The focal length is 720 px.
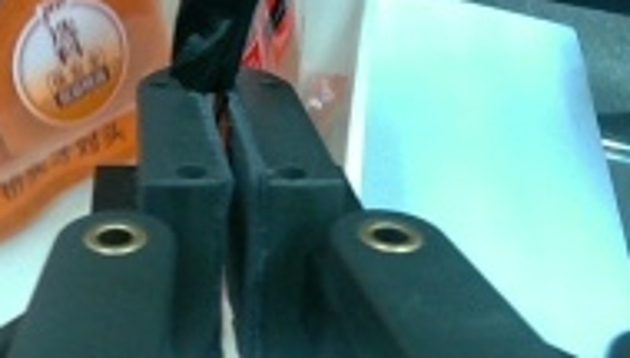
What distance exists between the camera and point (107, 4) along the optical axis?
188mm

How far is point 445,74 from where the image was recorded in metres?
0.33

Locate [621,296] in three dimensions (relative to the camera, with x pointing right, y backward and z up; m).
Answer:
(0.103, -0.277, -0.040)

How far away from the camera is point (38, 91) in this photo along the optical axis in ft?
0.60

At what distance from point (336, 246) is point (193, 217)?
19mm

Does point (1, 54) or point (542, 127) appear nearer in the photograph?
point (1, 54)

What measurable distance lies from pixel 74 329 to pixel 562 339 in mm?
224

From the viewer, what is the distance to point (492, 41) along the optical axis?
0.35 metres

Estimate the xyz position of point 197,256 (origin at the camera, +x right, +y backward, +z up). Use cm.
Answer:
(-1.4, -8.5, -0.9)

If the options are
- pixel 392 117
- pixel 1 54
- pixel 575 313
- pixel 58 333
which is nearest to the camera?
pixel 58 333

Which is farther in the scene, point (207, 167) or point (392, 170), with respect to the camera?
point (392, 170)

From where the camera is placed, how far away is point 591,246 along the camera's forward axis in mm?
287

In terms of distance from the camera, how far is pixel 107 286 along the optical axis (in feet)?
0.23

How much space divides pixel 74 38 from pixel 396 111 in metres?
0.15

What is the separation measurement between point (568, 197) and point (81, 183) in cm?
18.5

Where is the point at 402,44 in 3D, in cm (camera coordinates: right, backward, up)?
(3.7, -33.0, 5.9)

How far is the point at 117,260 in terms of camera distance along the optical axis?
73 mm

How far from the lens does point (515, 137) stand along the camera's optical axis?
1.025ft

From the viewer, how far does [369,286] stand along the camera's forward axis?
7.0 centimetres

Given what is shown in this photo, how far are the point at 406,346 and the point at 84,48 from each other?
0.496ft

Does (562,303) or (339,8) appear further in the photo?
(562,303)

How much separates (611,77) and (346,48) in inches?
57.60

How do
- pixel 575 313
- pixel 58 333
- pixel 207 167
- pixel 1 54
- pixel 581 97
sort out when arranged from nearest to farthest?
1. pixel 58 333
2. pixel 207 167
3. pixel 1 54
4. pixel 575 313
5. pixel 581 97
